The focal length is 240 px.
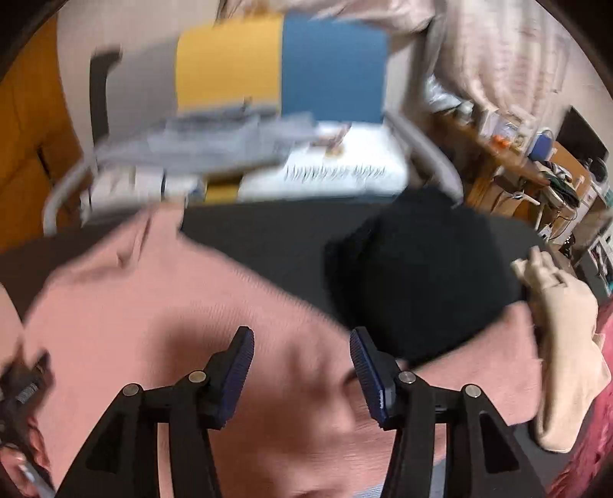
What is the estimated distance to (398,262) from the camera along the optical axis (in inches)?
8.50

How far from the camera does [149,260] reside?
10.81 inches

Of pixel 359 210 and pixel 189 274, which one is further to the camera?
pixel 359 210

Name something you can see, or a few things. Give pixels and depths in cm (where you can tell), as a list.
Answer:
- beige garment (567,333)
- sweater (153,326): 22.5 cm
- black garment (422,276): 20.8 cm

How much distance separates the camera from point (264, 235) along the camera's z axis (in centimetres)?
33.3

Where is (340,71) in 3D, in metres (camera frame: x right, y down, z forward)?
(0.134, -0.681, 0.600)

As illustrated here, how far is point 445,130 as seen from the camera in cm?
84.9

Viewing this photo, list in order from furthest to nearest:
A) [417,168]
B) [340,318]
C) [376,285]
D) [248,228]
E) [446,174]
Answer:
[417,168]
[446,174]
[248,228]
[340,318]
[376,285]

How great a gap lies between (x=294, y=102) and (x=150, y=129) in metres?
0.578

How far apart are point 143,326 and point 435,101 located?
1.253m

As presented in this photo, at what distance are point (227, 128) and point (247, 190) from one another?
0.245 metres

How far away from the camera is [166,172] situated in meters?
0.591

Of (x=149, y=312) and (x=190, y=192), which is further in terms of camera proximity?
(x=190, y=192)

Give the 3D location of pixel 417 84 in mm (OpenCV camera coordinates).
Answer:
(546, -857, 752)

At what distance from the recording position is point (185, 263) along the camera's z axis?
27.7 cm

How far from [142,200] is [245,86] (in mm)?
516

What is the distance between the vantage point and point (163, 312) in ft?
0.771

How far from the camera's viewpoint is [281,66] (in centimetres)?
58.1
